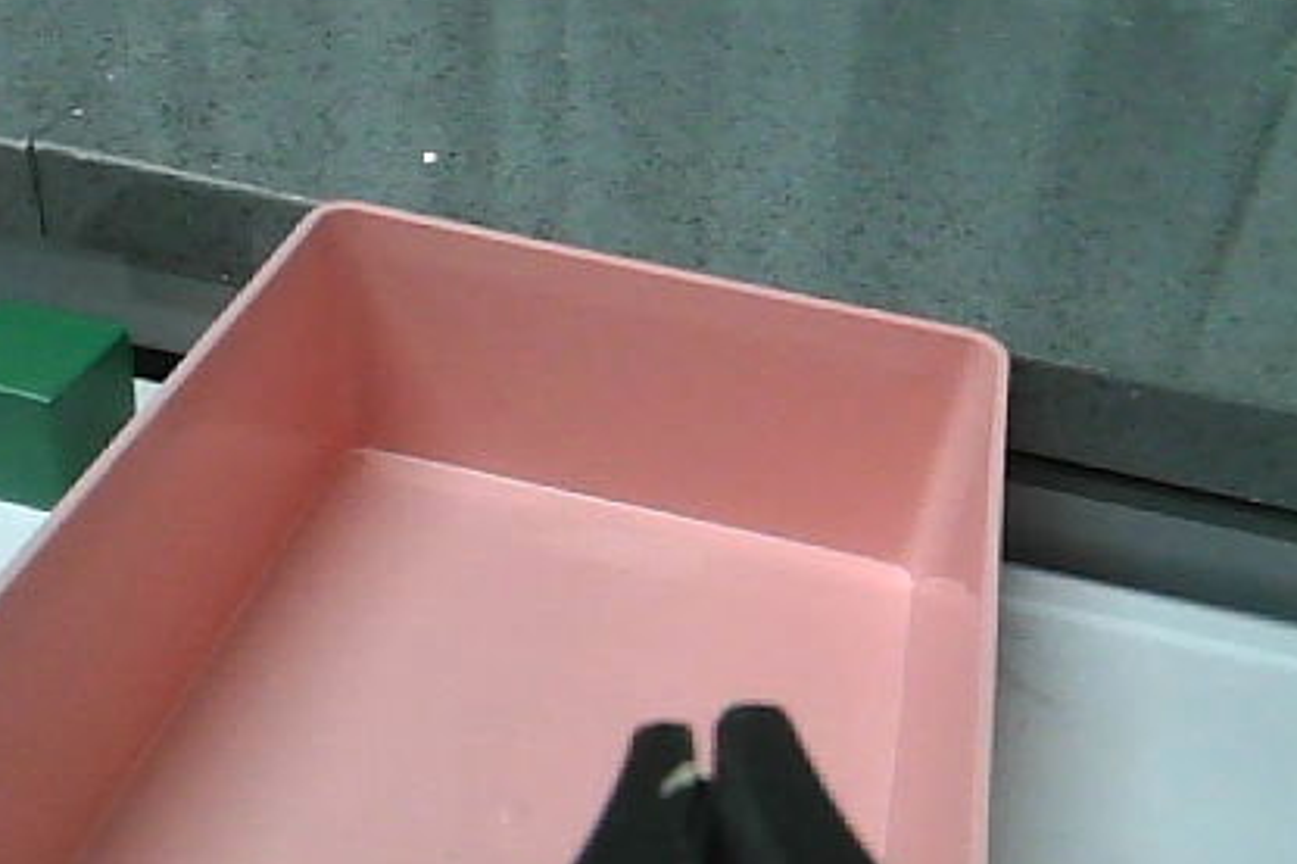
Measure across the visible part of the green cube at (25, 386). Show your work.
Real size: about 6.6 cm
Edge pixels: (1, 496), (43, 307)
Size in the image = sqrt((43 - 1)^2 + (496 - 307)^2) = 194 px
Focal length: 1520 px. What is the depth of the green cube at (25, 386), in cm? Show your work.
Depth = focal length * real size / size in the image = 1520 * 6.6 / 194 = 51.7 cm
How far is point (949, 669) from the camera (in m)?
0.420
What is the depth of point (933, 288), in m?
0.532
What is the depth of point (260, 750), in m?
0.445
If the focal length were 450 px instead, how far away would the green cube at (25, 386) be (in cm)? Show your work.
Depth = focal length * real size / size in the image = 450 * 6.6 / 194 = 15.3 cm
